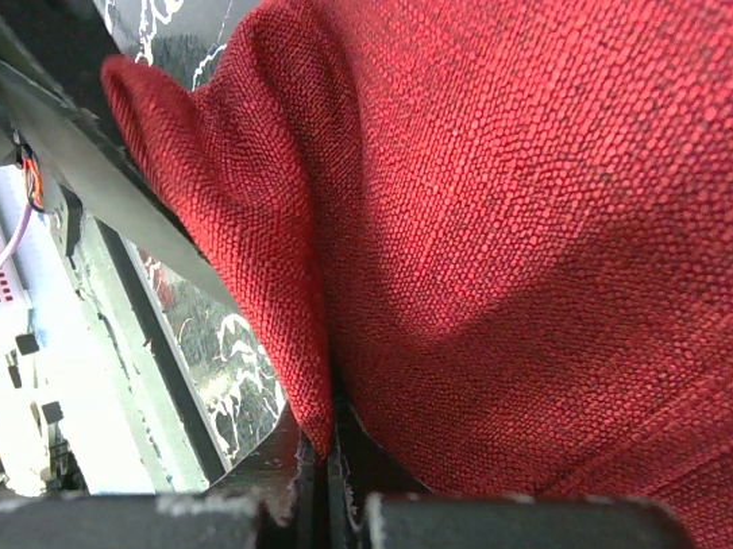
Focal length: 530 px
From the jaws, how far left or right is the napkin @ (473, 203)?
Right by 2.6 cm.
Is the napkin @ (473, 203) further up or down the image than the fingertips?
Up.
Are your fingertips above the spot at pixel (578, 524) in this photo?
Yes.
